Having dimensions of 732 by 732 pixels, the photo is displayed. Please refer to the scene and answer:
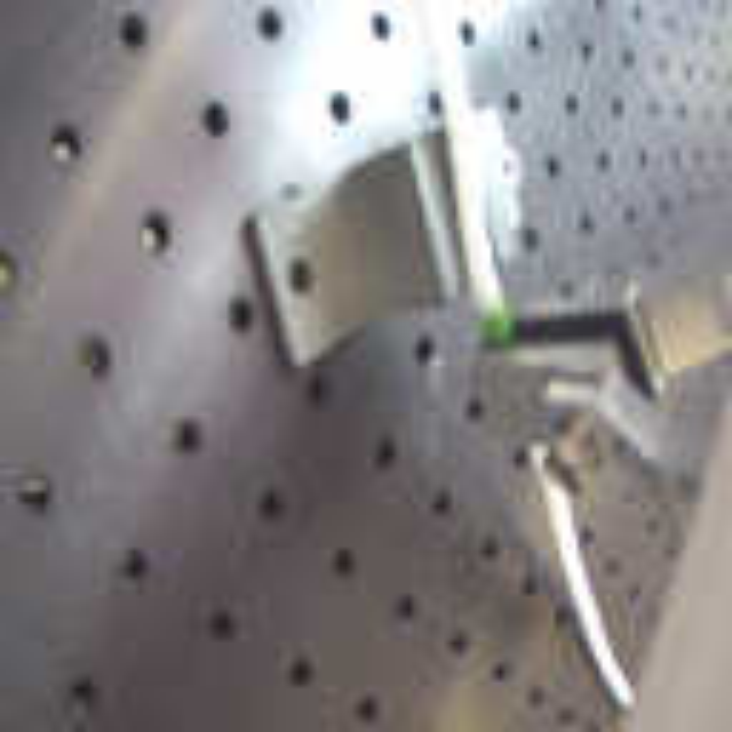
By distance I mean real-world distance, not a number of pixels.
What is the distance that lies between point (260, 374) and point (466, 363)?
6.7 cm

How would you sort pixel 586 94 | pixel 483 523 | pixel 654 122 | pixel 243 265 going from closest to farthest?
1. pixel 243 265
2. pixel 483 523
3. pixel 586 94
4. pixel 654 122

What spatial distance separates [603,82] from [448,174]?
0.426 ft

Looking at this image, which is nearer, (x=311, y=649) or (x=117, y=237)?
(x=117, y=237)

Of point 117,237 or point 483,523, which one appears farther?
point 483,523

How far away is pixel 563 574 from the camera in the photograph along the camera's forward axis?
0.21 m

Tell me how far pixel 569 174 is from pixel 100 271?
0.16 metres

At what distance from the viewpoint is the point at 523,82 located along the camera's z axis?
192mm

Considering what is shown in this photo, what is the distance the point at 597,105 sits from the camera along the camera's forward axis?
220 millimetres

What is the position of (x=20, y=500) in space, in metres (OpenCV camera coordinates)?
(-0.071, 0.020, 0.106)

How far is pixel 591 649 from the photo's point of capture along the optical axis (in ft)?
0.72

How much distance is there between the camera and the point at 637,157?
24.5cm

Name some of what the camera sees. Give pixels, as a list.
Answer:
- cable [460,128]

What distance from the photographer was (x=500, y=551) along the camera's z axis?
7.41 inches

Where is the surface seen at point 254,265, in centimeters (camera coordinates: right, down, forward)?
(-2.7, -1.8, 13.7)

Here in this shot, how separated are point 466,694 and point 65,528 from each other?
0.13 metres

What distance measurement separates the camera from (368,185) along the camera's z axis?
0.463ft

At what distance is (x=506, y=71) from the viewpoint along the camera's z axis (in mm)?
187
